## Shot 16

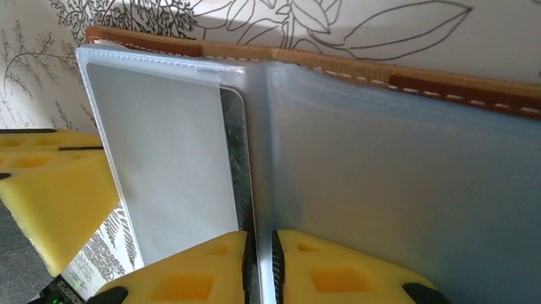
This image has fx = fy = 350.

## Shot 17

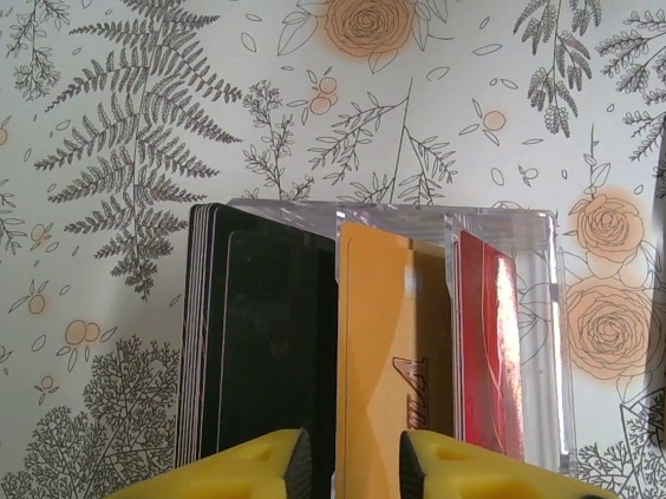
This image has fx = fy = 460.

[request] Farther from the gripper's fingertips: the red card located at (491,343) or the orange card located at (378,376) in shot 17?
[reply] The red card
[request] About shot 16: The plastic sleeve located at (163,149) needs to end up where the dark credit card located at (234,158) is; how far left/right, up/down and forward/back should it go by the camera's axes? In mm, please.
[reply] Right: 23 mm; down: 0 mm; back: 20 mm
